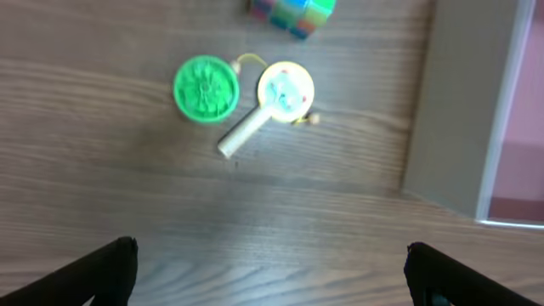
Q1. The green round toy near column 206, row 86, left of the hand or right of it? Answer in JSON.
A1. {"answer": "left"}

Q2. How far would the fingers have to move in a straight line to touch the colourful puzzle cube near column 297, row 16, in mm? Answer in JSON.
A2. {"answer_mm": 176}

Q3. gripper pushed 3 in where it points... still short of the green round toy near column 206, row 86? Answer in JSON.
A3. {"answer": true}

